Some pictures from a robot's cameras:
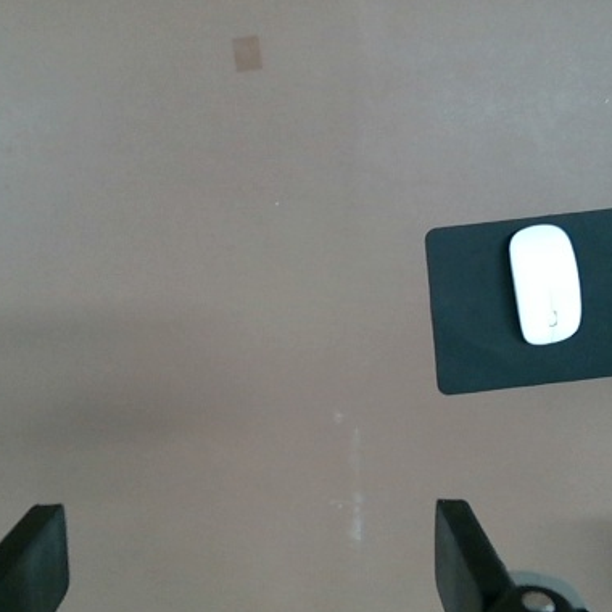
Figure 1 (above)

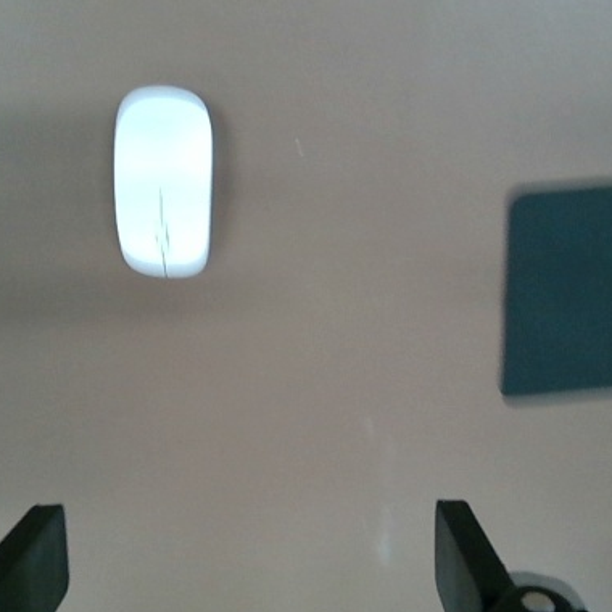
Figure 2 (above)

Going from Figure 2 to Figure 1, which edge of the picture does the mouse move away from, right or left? Left.
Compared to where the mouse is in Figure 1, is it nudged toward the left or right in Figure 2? Left.
